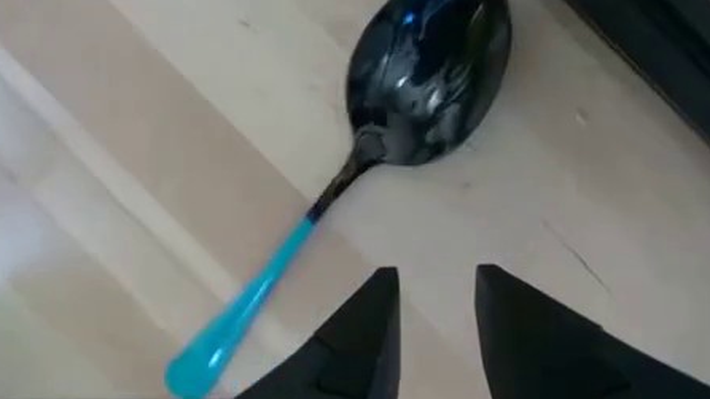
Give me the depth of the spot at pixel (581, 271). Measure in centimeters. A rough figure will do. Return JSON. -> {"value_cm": 15}
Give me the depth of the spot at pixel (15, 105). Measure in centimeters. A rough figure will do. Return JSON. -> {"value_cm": 21}
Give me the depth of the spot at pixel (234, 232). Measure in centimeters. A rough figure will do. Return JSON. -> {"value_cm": 19}
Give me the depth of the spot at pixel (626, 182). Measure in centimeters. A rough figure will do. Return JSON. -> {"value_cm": 14}
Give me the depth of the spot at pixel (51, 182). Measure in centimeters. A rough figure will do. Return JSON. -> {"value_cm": 22}
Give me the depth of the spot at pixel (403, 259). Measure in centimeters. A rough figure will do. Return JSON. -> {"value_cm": 17}
